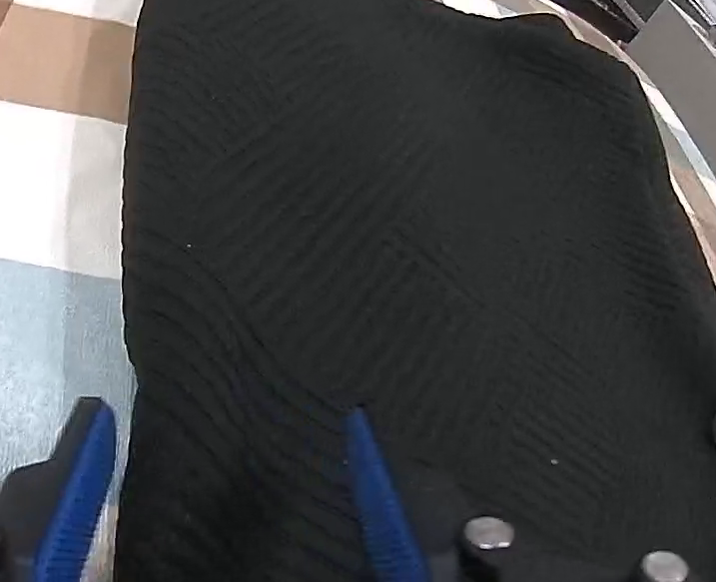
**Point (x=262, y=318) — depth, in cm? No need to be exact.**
16 cm

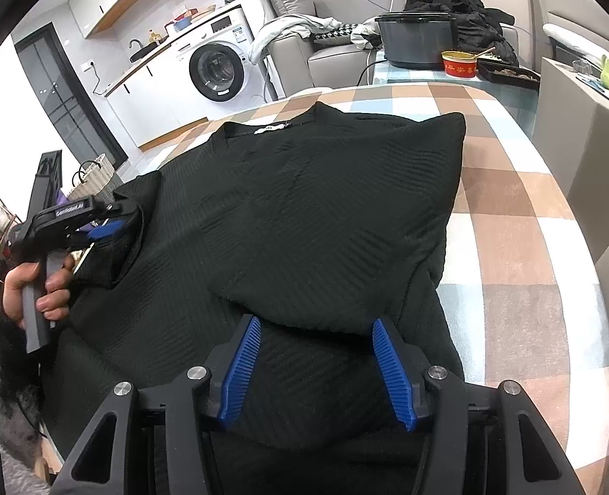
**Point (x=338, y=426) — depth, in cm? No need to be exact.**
11 cm

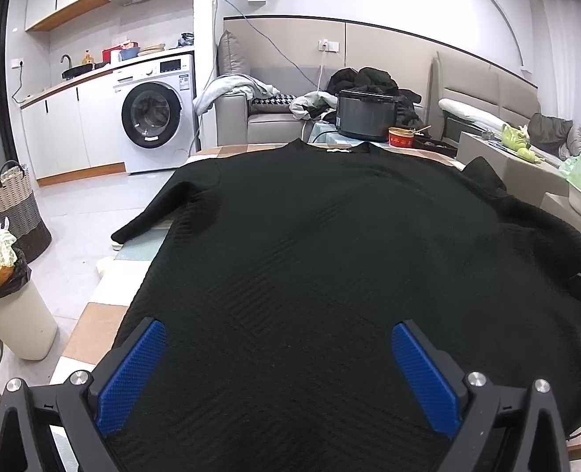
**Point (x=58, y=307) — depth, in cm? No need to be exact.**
84 cm

